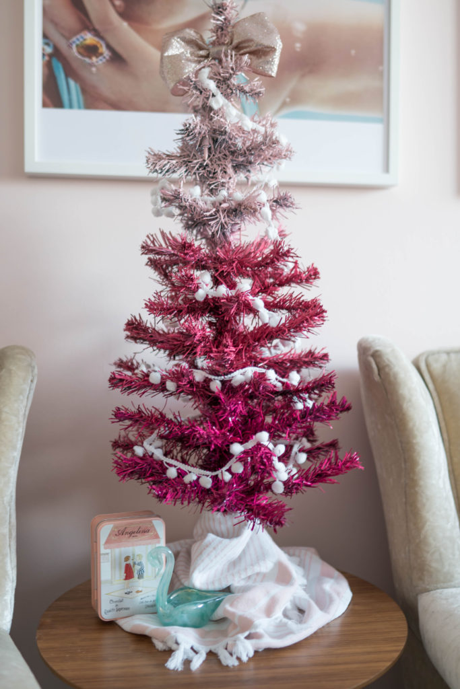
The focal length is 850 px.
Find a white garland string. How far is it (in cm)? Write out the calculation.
Pixel: (231, 463)
Edges: (137, 455), (306, 459)
Size in the image = sqrt((306 - 137)^2 + (459 - 455)^2) = 169 px
Physical size ≈ 30.9 cm
Distance = focal length * physical size / size in the image = 850 * 30.9 / 169 = 155.4 cm
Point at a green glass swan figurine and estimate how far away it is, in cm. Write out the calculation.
Pixel: (182, 597)
Edges: (147, 554), (204, 624)
Size in the image = sqrt((204 - 147)^2 + (624 - 554)^2) = 90 px
Physical size ≈ 16.7 cm
Distance = focal length * physical size / size in the image = 850 * 16.7 / 90 = 157.7 cm
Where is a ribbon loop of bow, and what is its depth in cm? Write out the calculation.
Pixel: (200, 52)
Edges: (160, 62), (280, 38)
Size in the image = sqrt((280 - 160)^2 + (62 - 38)^2) = 122 px
Physical size ≈ 22.6 cm
Distance = focal length * physical size / size in the image = 850 * 22.6 / 122 = 157.5 cm
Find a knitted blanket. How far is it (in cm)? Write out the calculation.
Pixel: (255, 595)
Edges: (118, 620), (342, 576)
Size in the image = sqrt((342 - 118)^2 + (620 - 576)^2) = 228 px
Physical size ≈ 43.4 cm
Distance = focal length * physical size / size in the image = 850 * 43.4 / 228 = 161.8 cm
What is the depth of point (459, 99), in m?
2.078
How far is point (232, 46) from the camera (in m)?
1.563
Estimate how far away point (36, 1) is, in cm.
189.8
